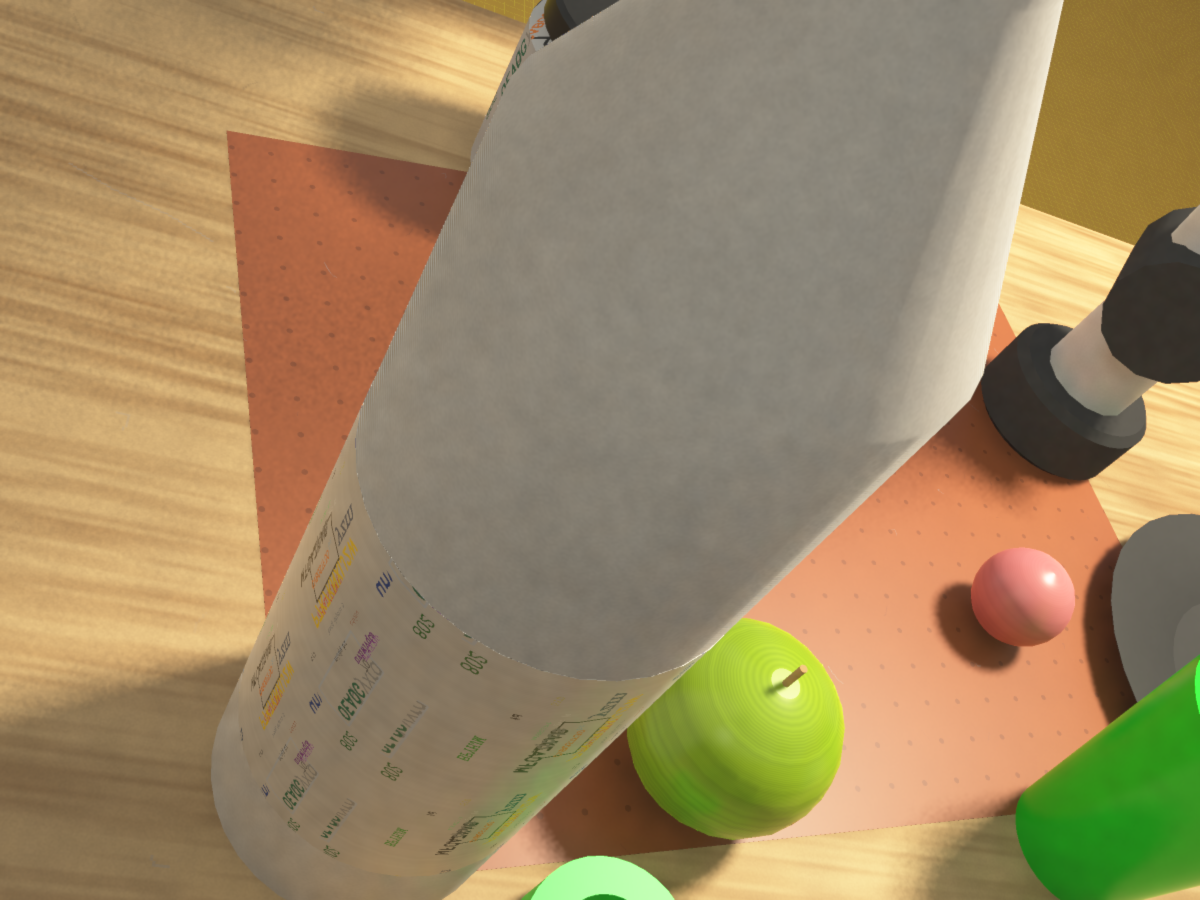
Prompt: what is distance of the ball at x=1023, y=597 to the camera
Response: 47.8 cm.

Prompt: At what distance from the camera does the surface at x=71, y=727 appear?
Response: 33.4 cm.

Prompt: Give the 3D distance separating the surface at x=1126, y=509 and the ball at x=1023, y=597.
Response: 15.2 cm.

